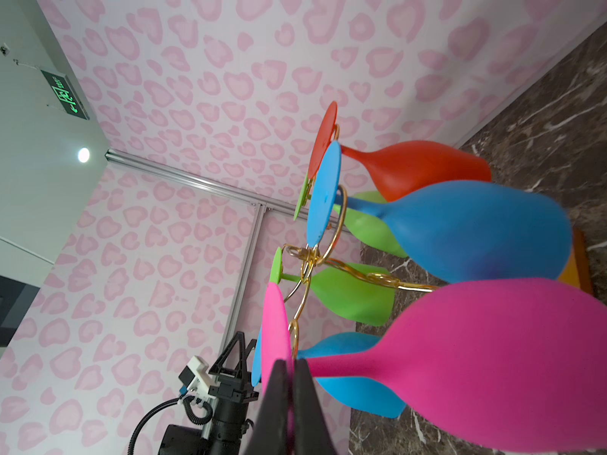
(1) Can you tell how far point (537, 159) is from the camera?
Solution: 0.411 metres.
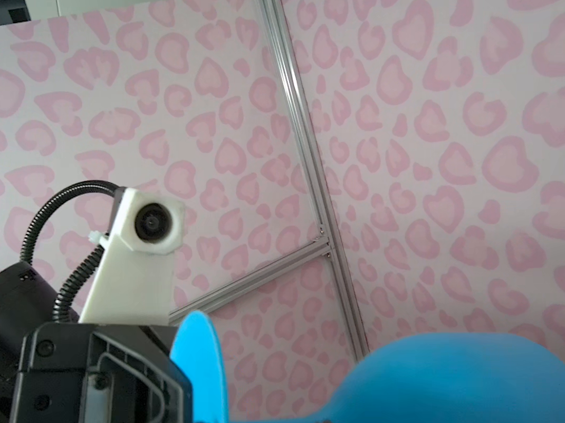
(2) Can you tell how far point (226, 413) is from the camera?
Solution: 0.089 metres.
